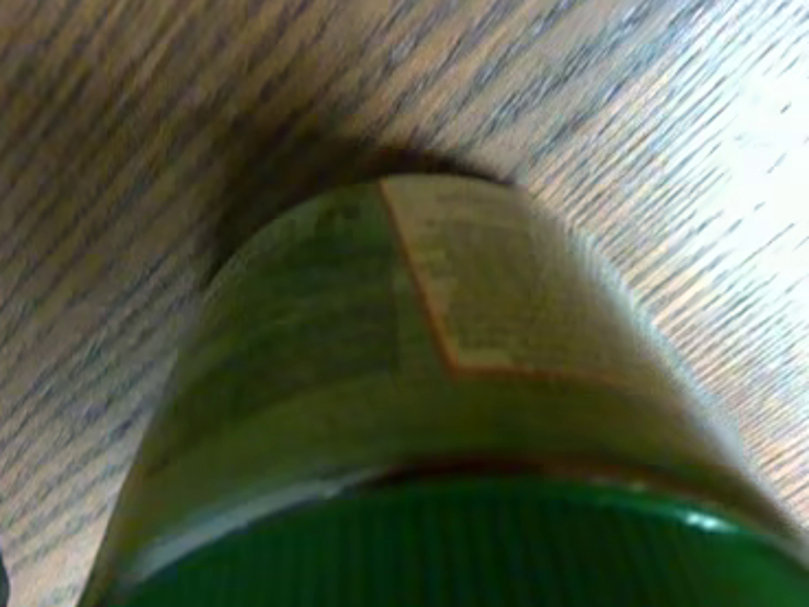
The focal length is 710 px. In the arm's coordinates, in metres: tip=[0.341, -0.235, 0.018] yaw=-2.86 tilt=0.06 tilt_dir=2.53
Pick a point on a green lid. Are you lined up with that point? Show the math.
Green lid: at (483, 583)
Going straight down, the gripper lands at: (375, 429)
Gap right in the image: about 0.004 m
Gap up in the image: about 0.040 m, after correcting for the viewing angle (in raw pixels, the point is below the landing spot)
Image right, in the arm's axes = (cos(yaw), sin(yaw)) = (cos(-2.86), sin(-2.86)) = (-0.961, -0.278)
Image up, in the arm's axes = (-sin(yaw), cos(yaw)) = (0.278, -0.961)
Move = gap right * image right + gap up * image up = 0.004 * (-0.961, -0.278) + 0.040 * (0.278, -0.961) = (0.007, -0.040) m
Goal = tip + move = (0.341, -0.235) + (0.007, -0.040) = (0.348, -0.275) m
Length of the move = sqrt(0.007^2 + (-0.040)^2) = 0.041 m
Lined up (within 0.02 m)? 0.041 >= 0.02, so no
